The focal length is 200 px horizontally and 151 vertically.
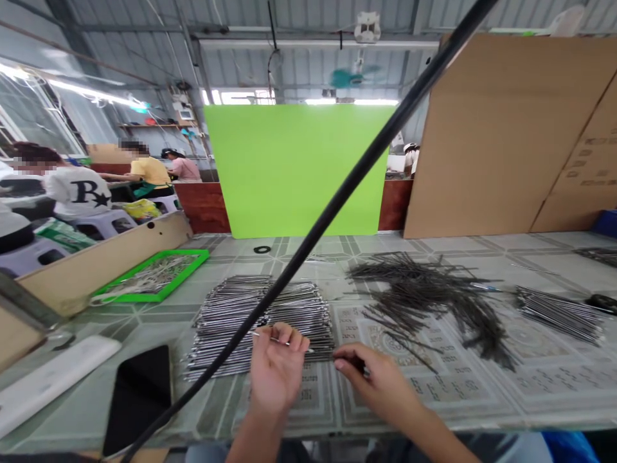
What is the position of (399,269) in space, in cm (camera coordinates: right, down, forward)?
(26.8, 14.7, 57.7)

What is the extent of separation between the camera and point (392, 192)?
0.812 meters

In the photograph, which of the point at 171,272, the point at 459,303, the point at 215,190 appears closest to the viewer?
the point at 459,303

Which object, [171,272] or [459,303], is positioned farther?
[171,272]

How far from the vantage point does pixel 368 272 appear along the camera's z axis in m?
0.581

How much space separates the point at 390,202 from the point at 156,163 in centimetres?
290.8

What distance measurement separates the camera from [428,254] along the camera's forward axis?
2.319ft

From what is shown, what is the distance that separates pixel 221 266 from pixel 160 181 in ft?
9.662

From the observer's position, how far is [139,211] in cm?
242.6

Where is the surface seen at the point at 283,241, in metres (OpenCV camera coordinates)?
(-0.103, 0.056, 0.836)

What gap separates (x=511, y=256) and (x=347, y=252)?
58.7 centimetres

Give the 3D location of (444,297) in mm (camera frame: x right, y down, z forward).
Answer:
(334, 213, 474)

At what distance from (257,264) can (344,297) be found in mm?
315

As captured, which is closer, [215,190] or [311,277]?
[311,277]

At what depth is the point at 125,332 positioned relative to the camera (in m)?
0.434

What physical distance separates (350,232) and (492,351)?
615 mm

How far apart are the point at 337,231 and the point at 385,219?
22.3 centimetres

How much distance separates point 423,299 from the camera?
0.461 metres

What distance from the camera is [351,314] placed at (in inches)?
17.36

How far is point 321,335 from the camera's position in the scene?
1.242 feet

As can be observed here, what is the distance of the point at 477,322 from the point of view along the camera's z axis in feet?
1.334

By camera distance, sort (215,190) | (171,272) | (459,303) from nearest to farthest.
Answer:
(459,303), (171,272), (215,190)
